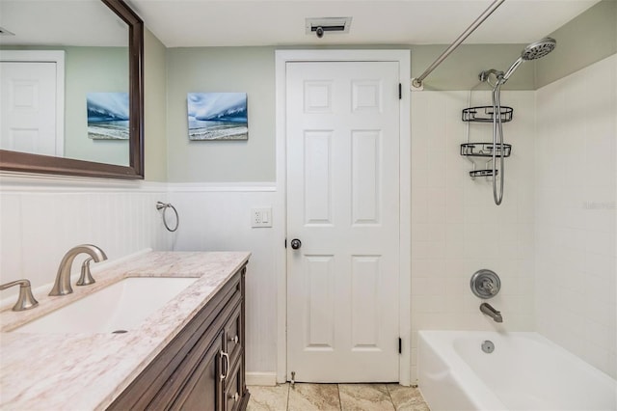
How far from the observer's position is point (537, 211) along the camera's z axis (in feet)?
6.00

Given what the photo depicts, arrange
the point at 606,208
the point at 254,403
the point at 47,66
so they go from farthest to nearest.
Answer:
the point at 254,403, the point at 606,208, the point at 47,66

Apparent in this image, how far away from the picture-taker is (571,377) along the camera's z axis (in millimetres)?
1526

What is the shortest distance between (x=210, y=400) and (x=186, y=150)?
1453 millimetres

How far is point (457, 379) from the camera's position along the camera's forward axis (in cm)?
137

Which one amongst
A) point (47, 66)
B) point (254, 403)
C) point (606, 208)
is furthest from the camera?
point (254, 403)

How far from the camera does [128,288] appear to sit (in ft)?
3.98

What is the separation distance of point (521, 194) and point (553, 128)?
0.42m

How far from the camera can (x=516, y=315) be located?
1862 mm

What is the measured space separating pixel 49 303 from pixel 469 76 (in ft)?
7.89

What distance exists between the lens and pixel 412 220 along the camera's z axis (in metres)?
1.87

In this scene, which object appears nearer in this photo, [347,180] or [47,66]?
[47,66]

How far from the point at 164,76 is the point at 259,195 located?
1.00m

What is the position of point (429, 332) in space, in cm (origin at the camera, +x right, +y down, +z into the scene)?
(79, 83, 185)

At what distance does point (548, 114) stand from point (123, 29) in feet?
8.09

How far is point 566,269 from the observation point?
1.64m

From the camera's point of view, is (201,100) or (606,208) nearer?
(606,208)

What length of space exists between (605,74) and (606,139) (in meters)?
0.32

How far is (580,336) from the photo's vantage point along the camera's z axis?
1.55 metres

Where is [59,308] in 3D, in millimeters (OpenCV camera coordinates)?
(-798, 329, 908)

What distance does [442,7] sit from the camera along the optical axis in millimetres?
1488

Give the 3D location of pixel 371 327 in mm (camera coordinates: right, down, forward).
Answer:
(420, 812, 1887)
